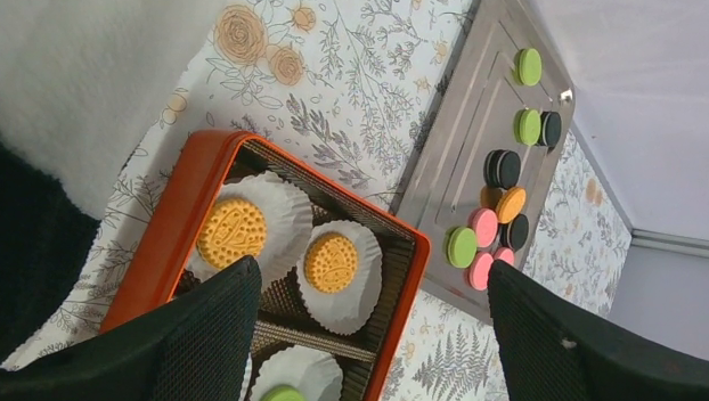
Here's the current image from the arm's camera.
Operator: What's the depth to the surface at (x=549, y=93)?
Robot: 63.0 cm from the camera.
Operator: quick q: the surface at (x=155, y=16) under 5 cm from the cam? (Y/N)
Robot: N
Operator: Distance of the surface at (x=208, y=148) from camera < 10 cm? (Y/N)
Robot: N
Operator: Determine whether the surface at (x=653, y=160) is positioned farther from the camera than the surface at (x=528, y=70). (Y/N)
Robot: Y
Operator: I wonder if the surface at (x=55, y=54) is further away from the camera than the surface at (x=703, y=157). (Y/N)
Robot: N
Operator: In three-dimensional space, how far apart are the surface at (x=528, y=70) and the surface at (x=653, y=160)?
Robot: I'd say 31.1 cm.
